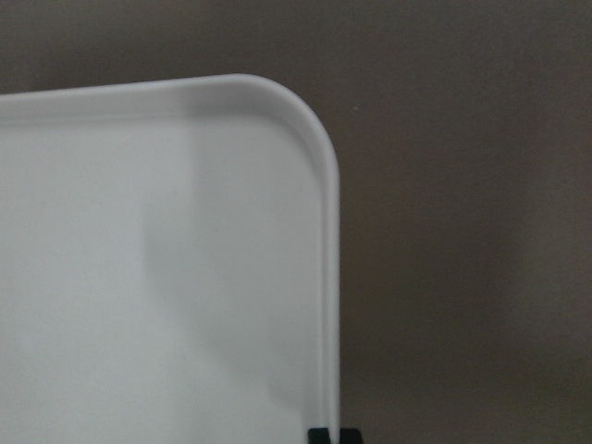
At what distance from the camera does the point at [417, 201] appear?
21.8 centimeters.
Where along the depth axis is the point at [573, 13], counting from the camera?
18.9 centimeters.
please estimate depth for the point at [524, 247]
20.7 centimeters.
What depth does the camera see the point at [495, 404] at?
22.0 centimeters.
